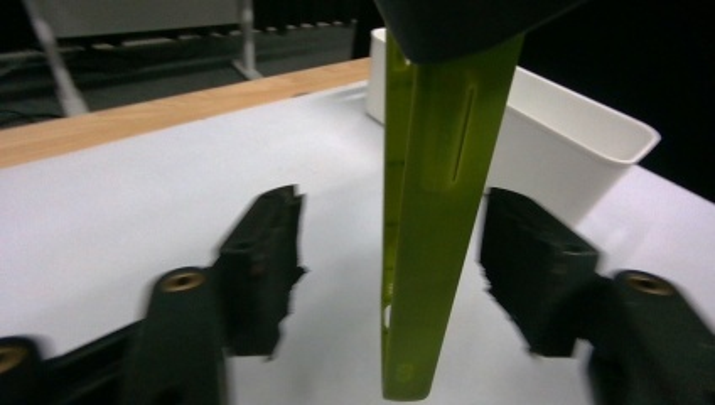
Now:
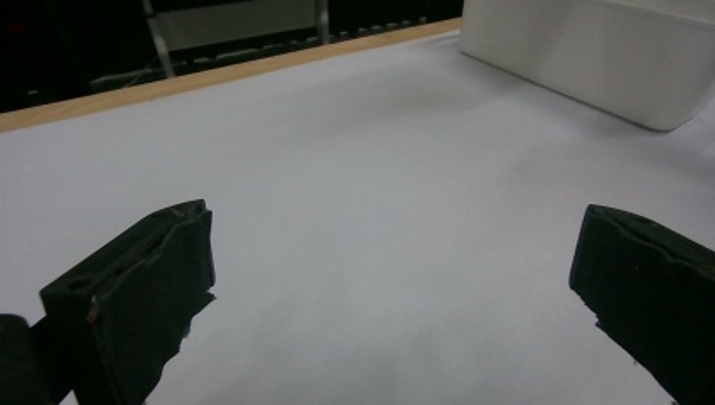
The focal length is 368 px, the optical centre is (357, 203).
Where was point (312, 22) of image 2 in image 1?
[235, 19]
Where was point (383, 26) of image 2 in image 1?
[314, 24]
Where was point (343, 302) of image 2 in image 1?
out of view
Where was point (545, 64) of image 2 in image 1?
hidden
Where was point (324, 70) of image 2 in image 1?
[208, 133]
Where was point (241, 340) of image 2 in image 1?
out of view
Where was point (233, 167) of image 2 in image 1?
[49, 308]
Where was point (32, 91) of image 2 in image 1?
out of view
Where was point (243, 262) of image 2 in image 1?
out of view
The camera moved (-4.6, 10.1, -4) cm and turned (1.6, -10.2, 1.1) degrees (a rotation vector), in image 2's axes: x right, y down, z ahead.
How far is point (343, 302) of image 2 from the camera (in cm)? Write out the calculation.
Same point in image 1: out of view, so can't triangulate
Depth by eye ~ 19.9 cm
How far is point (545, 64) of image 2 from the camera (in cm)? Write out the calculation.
Same point in image 1: hidden, so can't triangulate
Depth by eye ~ 38.8 cm
